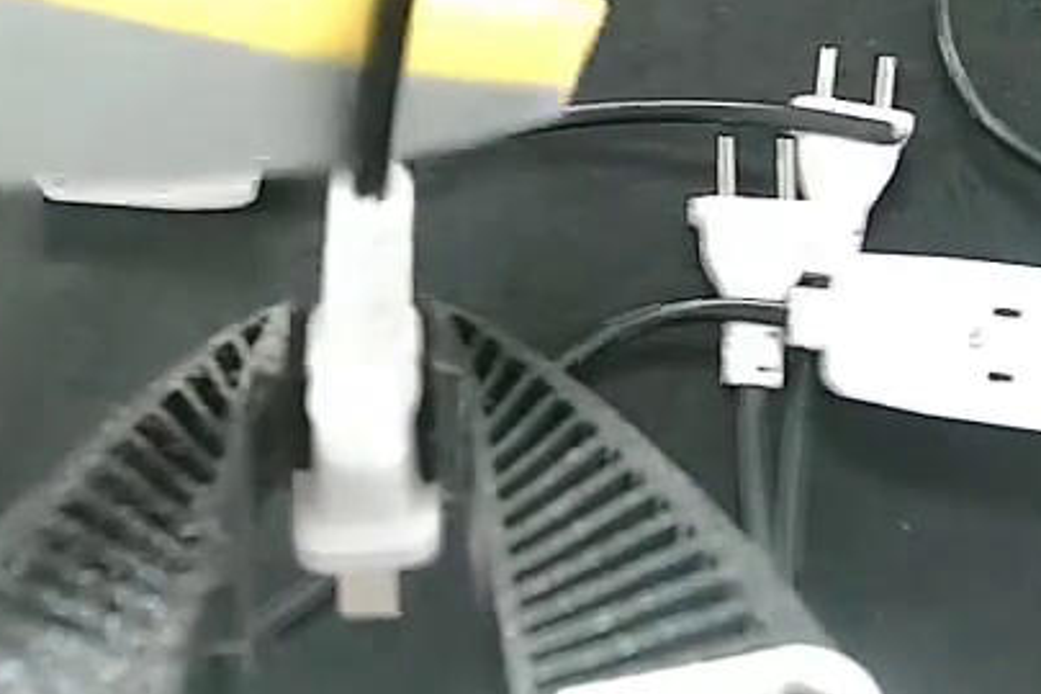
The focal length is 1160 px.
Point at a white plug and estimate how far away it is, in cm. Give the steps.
Pixel: (996, 343)
Endpoints: (949, 418), (969, 260)
Span in the image = √((969 - 949)² + (418 - 260)²) = 159 px
Physical span ≈ 2.9 cm
Distance = focal length · physical span / span in the image = 1160 · 2.9 / 159 = 21.2 cm
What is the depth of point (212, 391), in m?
0.114
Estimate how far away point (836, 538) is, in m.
0.220
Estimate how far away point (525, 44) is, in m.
0.110
